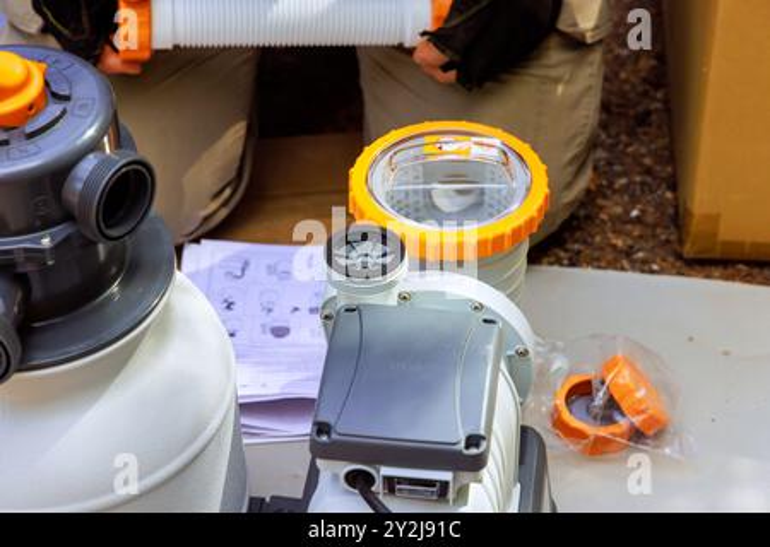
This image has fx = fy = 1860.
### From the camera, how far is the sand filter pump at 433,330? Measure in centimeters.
Maybe 135 cm.

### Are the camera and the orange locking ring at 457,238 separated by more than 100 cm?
yes

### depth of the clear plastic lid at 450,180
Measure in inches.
It's roughly 64 in from the lens.

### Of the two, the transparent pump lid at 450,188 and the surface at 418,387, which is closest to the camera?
the surface at 418,387

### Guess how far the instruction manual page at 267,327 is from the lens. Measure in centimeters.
Close to 181 cm.

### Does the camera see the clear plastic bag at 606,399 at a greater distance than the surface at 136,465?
yes

